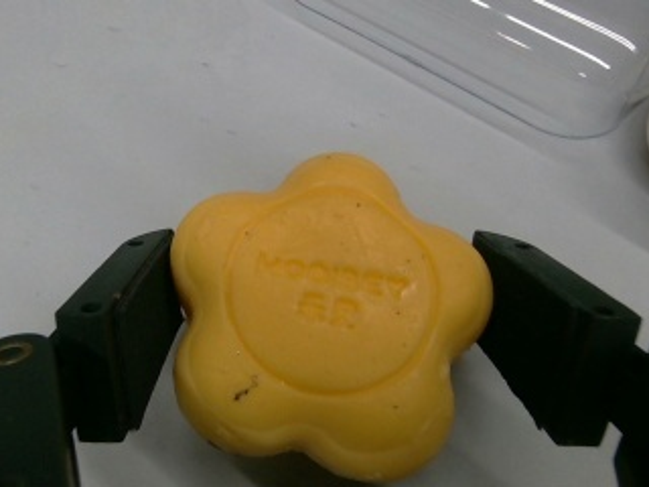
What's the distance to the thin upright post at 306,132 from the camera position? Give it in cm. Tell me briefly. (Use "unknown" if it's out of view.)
unknown

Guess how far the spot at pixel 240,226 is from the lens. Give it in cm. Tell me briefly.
The depth of the spot at pixel 240,226 is 7.1 centimeters.

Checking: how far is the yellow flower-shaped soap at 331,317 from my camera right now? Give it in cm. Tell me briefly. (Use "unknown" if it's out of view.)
The camera sees the yellow flower-shaped soap at 331,317 at a depth of 6.6 centimeters.

